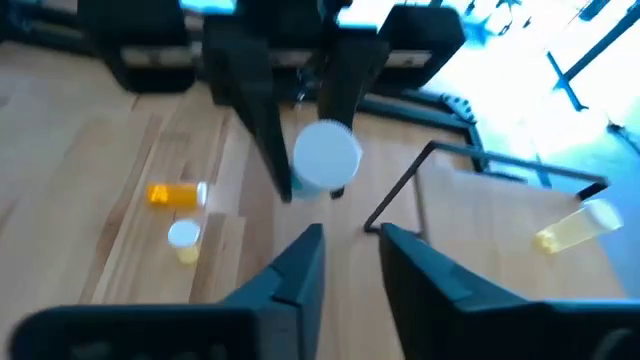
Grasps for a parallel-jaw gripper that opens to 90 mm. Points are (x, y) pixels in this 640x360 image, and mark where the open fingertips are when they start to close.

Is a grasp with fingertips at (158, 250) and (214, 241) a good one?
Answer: Yes

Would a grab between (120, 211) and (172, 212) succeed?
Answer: No

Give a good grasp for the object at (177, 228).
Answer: [[161, 252], [211, 238]]

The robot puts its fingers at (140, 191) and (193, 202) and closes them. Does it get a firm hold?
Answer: No

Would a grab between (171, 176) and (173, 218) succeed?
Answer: Yes

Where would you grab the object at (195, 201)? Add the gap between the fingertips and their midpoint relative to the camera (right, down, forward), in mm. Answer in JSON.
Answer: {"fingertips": [[173, 220], [178, 174]], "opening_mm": 63, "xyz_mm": [-177, 18, 382]}

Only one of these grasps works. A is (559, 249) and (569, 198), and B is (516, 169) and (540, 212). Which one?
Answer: A

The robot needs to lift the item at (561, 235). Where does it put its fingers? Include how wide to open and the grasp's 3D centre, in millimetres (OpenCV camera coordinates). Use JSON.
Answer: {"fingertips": [[565, 197], [582, 264]], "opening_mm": 68, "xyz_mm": [215, 42, 279]}

